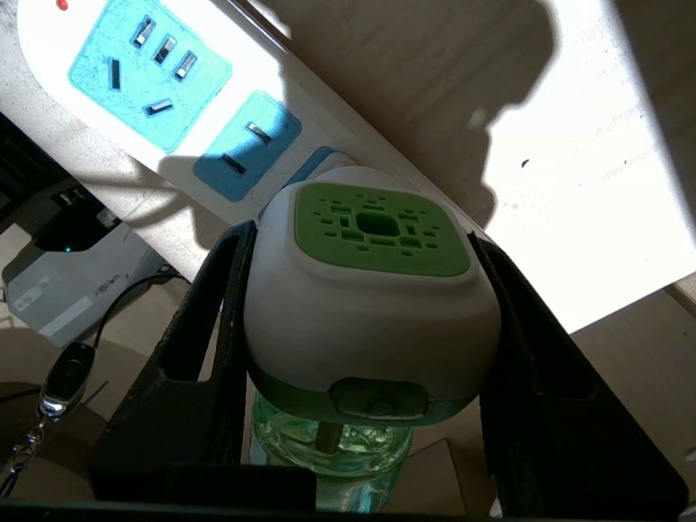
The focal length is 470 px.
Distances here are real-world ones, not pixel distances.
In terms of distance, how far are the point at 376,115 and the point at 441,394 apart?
12.2 centimetres

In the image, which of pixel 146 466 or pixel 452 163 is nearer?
pixel 146 466

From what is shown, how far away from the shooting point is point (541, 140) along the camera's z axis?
0.629ft

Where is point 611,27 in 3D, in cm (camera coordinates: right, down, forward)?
(9.5, -8.4, 17.3)

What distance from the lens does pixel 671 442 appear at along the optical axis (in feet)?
5.043

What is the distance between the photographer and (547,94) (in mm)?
183

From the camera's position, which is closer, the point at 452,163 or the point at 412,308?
the point at 412,308

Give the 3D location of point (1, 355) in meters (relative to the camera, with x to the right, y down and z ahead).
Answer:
(-0.948, 0.259, 1.215)

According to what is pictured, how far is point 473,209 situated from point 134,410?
166mm

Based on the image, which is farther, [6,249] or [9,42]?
[6,249]

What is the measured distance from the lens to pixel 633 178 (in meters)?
0.203

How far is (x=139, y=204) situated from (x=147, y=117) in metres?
0.055

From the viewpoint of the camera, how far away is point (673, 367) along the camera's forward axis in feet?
4.551

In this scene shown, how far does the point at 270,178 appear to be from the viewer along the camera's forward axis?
16.6cm

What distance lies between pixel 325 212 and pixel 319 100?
0.072 meters

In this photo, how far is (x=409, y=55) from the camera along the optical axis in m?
0.172

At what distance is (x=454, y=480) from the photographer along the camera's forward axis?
53.07 inches

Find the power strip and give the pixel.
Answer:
(146, 64)
